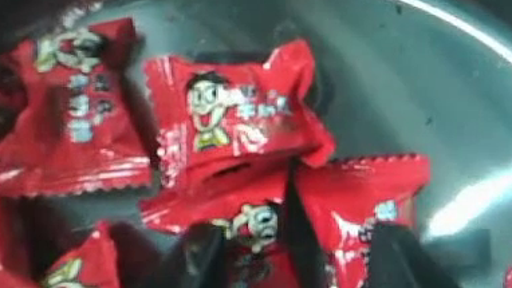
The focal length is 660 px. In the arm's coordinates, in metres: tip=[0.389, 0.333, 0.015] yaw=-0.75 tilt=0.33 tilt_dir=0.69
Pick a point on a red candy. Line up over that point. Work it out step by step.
Red candy: at (224, 115)
Where the gripper would land: (297, 242)
Gap right in the image: about -0.015 m
Gap up in the image: about 0.027 m
Image right, in the arm's axes = (cos(yaw), sin(yaw)) = (cos(-0.75), sin(-0.75)) = (0.732, -0.682)
Image up, in the arm's axes = (-sin(yaw), cos(yaw)) = (0.682, 0.732)
Move = gap right * image right + gap up * image up = -0.015 * (0.732, -0.682) + 0.027 * (0.682, 0.732) = (0.007, 0.030) m
New position = tip + move = (0.389, 0.333) + (0.007, 0.030) = (0.396, 0.363) m
Distance to move = sqrt(0.007^2 + 0.030^2) = 0.031 m
Lined up to begin with (within 0.02 m)? 0.031 >= 0.02, so no
